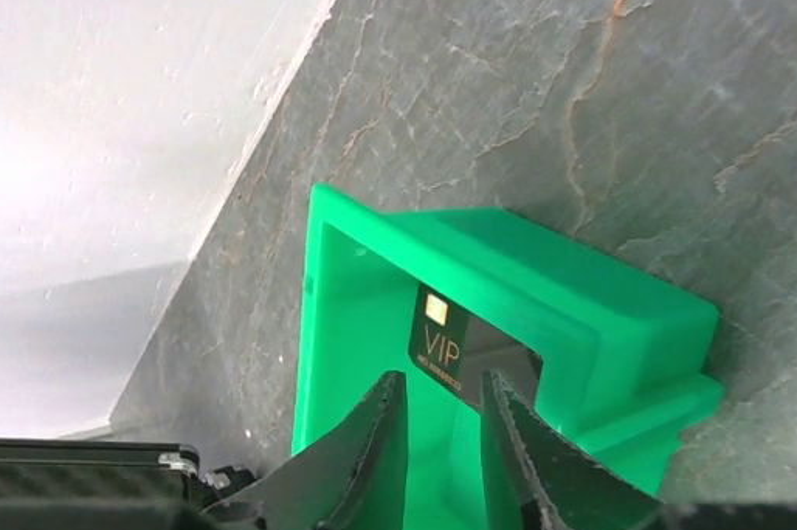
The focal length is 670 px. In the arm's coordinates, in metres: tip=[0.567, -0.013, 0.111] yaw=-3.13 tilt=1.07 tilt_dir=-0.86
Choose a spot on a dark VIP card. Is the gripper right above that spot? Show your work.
Dark VIP card: at (459, 347)
Where the gripper would land: (683, 332)
Error right in the picture ~ -0.063 m
Error up in the picture ~ -0.009 m
Picture right, in the arm's axes = (cos(yaw), sin(yaw)) = (cos(-3.13), sin(-3.13)) = (-1.000, -0.012)
Picture up, in the arm's axes = (-sin(yaw), cos(yaw)) = (0.012, -1.000)
Move = error right * picture right + error up * picture up = -0.063 * (-1.000, -0.012) + (-0.009) * (0.012, -1.000) = (0.063, 0.010) m
Target = tip + move = (0.567, -0.013) + (0.063, 0.010) = (0.630, -0.003) m
Length of the move = sqrt(0.063**2 + 0.010**2) = 0.064 m
Lined up (within 0.02 m)? 0.064 >= 0.02, so no
